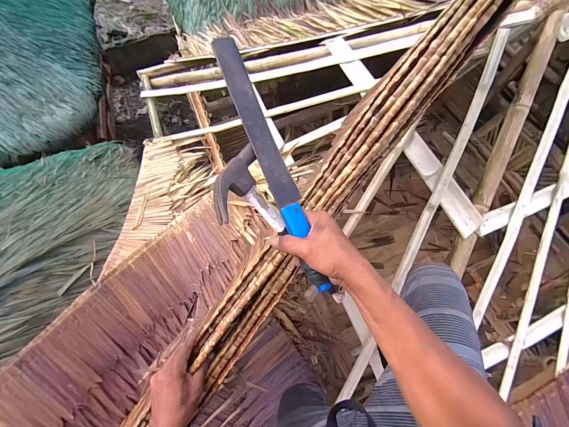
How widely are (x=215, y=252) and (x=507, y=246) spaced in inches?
43.07

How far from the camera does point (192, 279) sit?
1.266 metres

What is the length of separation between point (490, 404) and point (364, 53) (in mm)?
1327

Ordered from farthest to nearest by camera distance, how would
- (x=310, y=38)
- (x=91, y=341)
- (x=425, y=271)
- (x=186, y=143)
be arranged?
(x=186, y=143)
(x=310, y=38)
(x=91, y=341)
(x=425, y=271)

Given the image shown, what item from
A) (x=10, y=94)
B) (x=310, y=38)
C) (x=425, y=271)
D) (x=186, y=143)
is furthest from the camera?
(x=10, y=94)

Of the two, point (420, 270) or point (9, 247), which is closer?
point (420, 270)

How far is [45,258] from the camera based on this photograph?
1.282 m

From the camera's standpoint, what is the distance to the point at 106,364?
45.39 inches

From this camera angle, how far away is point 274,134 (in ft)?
4.542

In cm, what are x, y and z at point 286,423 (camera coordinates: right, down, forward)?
(0.3, 48.6, 63.0)

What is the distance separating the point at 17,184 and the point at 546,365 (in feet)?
9.299

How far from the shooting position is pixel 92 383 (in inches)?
43.47

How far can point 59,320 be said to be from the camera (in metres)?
1.146

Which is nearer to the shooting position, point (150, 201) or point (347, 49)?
point (347, 49)

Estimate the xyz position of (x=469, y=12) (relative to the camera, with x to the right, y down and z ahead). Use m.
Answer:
(0.312, -0.339, 0.459)

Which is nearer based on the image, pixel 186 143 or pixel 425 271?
pixel 425 271

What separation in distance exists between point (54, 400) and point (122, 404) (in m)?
0.237

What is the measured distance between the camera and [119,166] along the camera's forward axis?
1.778 metres

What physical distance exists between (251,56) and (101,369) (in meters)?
1.787

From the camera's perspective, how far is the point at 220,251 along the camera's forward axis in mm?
1212

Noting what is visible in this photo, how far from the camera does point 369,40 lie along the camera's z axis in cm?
124.7

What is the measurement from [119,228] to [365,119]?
1.539 m

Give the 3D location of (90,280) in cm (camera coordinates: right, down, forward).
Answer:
(-91.2, 31.7, 127.8)
